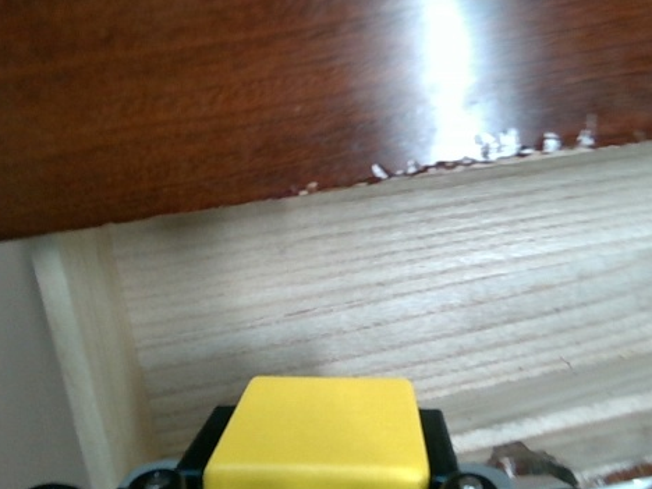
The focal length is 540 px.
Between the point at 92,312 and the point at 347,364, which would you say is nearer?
the point at 92,312

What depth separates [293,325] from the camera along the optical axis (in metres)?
0.258

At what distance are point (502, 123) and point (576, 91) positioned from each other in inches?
1.05

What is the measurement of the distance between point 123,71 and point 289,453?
4.60 inches

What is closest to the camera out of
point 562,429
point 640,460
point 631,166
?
point 640,460

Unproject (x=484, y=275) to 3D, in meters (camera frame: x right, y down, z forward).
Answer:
(0.078, 0.015, 0.259)

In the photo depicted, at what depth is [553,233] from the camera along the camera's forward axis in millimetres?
259

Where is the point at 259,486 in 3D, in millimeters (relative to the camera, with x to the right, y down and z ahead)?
(-14, 53, 119)

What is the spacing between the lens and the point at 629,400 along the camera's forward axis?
0.759 ft

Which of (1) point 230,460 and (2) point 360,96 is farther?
(2) point 360,96

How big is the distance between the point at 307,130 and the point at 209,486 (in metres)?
0.100

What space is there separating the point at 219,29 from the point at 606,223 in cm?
20.5

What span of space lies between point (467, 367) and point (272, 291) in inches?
4.05

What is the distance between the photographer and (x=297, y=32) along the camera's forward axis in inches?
6.37

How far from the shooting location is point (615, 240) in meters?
0.261

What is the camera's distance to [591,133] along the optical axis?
0.167 metres

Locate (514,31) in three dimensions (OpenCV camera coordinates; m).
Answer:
(0.059, -0.066, 0.163)

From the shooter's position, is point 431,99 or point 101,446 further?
point 101,446

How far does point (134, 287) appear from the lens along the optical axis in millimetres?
253

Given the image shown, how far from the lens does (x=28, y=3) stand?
16.0cm

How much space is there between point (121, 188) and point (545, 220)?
0.633 ft

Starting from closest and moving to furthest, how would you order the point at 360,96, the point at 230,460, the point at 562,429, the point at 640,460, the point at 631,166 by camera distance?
the point at 230,460
the point at 360,96
the point at 640,460
the point at 562,429
the point at 631,166

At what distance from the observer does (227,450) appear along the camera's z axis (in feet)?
0.416
